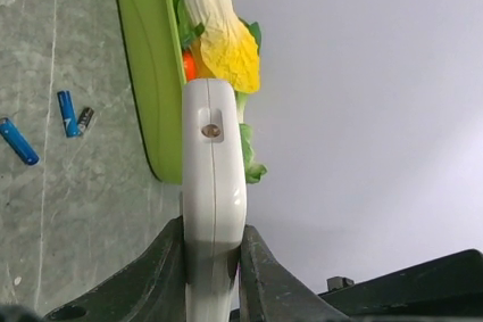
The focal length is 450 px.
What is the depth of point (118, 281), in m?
0.094
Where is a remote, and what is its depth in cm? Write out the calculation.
Position in the image: (213, 153)
Edge pixels: (183, 221), (244, 221)
Size in pixels = 244 - 183 = 61 px
Real size ≈ 1.6 cm
Depth = focal length * real size / size in pixels = 450 * 1.6 / 61 = 11.8 cm
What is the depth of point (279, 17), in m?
0.821
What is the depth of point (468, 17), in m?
0.776
